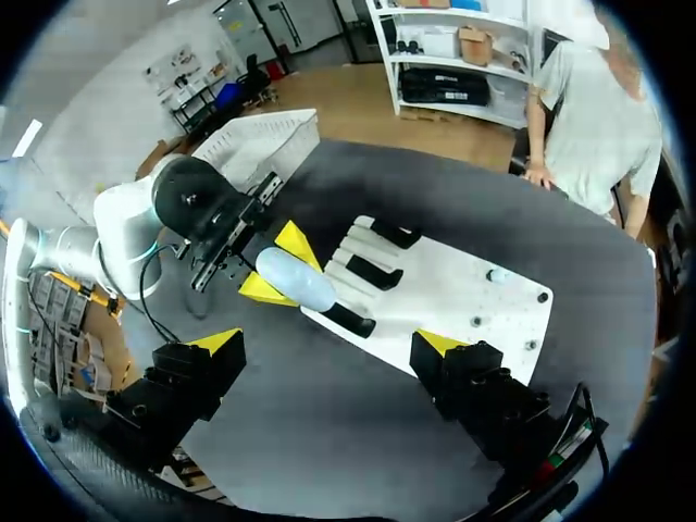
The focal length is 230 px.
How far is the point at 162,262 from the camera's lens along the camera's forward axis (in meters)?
0.443

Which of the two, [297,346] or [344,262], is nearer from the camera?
[297,346]

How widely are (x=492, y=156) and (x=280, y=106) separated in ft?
8.479

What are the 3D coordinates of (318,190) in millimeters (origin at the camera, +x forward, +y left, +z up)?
(390, 30, 109)

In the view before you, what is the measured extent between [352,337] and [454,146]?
1635 millimetres

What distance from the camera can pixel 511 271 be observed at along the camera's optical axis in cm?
22.9

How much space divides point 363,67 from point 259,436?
153.66 inches

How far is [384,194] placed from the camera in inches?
13.60

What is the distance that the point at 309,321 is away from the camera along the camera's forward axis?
0.280 meters

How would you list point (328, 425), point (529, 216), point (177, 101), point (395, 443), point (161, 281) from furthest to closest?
point (177, 101) → point (161, 281) → point (529, 216) → point (328, 425) → point (395, 443)

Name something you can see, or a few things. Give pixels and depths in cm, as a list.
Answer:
- case (295, 278): 13.4 cm

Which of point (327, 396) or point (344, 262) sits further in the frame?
point (344, 262)

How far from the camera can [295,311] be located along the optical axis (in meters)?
0.292

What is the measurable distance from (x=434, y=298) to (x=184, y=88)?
3994 mm

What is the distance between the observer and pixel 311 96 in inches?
95.22

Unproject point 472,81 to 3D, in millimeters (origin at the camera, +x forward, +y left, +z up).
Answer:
(1166, -1064, 1345)

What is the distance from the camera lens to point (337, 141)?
0.451m

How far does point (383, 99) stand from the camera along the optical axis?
1.919 m
